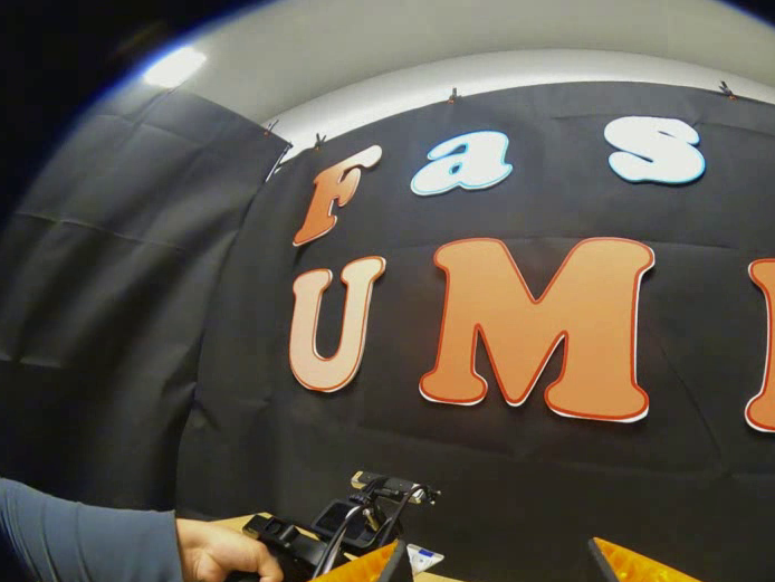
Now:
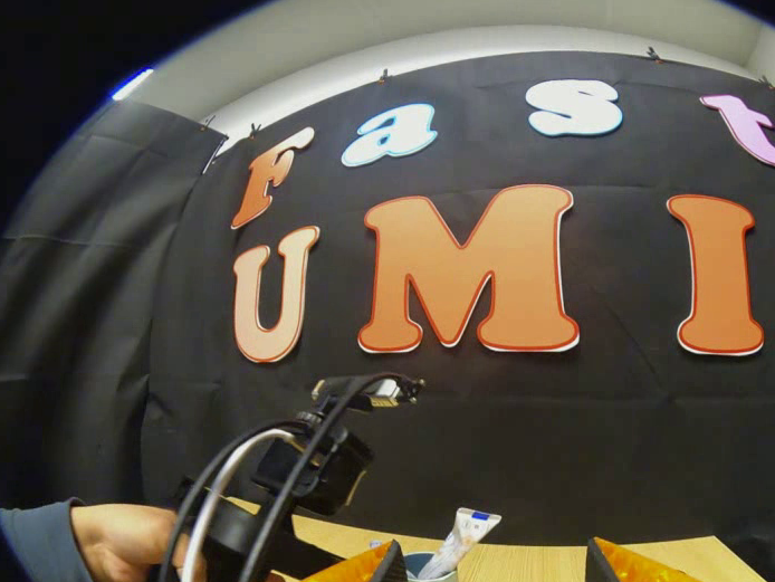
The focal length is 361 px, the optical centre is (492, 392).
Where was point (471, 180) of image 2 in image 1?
[547, 225]
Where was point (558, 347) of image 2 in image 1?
[626, 418]
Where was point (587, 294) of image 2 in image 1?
[660, 362]
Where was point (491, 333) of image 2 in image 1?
[559, 397]
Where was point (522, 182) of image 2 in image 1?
[601, 234]
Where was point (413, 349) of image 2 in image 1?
[476, 403]
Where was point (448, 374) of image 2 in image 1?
[508, 433]
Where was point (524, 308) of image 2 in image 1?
[595, 374]
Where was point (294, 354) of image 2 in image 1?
[350, 388]
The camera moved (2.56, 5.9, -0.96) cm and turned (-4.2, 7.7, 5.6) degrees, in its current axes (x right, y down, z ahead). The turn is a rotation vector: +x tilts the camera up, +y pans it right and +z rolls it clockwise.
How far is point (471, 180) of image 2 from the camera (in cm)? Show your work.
In image 1: (547, 225)
Lens distortion: too large to triangulate
Depth ≈ 50.7 cm
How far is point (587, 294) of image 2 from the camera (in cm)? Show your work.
In image 1: (660, 362)
Lens distortion: too large to triangulate
Depth ≈ 48.0 cm
